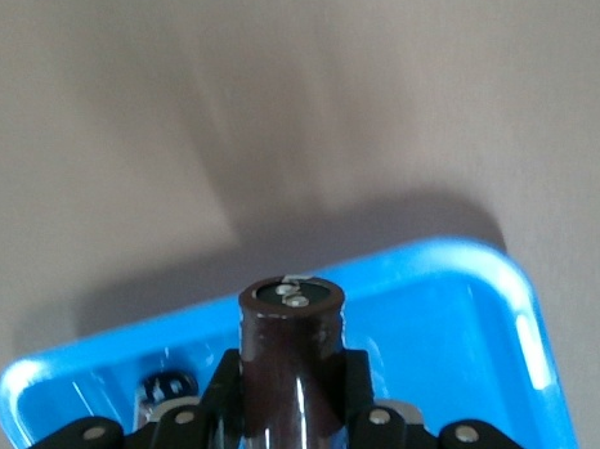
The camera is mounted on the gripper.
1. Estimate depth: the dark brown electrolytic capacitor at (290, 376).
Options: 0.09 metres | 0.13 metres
0.13 metres
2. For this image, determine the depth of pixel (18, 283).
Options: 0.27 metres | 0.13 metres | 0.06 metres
0.27 metres
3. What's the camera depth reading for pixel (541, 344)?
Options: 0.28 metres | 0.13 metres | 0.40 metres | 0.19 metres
0.19 metres
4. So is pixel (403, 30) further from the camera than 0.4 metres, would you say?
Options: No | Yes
No
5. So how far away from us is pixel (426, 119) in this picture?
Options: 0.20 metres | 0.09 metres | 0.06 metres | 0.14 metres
0.20 metres
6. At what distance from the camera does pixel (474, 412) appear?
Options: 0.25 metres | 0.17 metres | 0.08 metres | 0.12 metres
0.25 metres
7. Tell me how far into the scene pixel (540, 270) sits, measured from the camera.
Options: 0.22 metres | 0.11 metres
0.22 metres
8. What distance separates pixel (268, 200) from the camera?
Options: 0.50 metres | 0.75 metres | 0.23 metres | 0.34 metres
0.23 metres
